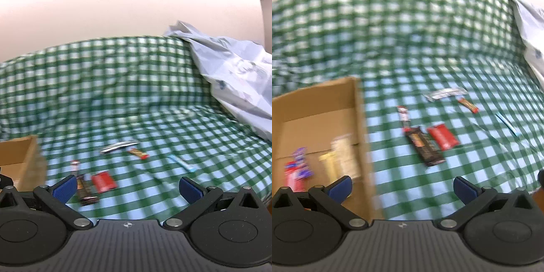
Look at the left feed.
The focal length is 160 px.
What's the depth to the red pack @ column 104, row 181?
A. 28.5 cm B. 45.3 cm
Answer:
B. 45.3 cm
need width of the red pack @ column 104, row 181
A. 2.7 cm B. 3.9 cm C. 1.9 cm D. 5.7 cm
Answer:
D. 5.7 cm
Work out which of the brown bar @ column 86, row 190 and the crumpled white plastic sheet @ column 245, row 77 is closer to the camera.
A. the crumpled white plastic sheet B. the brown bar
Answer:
B. the brown bar
